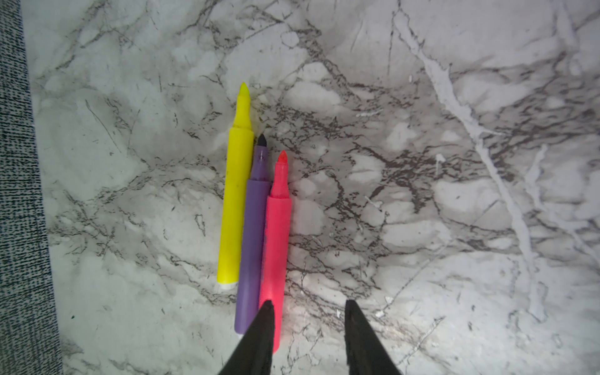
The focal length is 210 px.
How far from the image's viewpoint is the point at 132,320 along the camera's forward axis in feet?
0.623

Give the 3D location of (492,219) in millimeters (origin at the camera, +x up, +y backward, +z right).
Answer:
(-13, -102, 90)

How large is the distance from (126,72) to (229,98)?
103 mm

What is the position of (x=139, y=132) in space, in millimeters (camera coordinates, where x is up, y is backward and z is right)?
(45, -170, -137)

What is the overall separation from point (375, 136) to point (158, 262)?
19.1 centimetres

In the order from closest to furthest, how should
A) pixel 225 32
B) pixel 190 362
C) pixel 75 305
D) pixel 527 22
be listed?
pixel 527 22, pixel 225 32, pixel 190 362, pixel 75 305

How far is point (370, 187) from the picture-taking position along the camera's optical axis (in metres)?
0.118

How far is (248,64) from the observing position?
13.6 centimetres

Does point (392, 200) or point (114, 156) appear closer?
point (392, 200)

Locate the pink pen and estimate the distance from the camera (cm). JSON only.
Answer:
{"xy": [276, 240], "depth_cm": 12.6}

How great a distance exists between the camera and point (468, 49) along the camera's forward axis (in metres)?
0.100

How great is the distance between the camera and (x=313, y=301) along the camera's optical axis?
134mm

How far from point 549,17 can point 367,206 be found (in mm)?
109

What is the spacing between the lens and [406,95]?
0.358ft

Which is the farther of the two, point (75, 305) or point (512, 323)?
point (75, 305)

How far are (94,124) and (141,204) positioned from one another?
0.277 ft

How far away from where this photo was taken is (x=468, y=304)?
0.352 ft

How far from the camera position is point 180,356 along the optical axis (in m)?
0.174
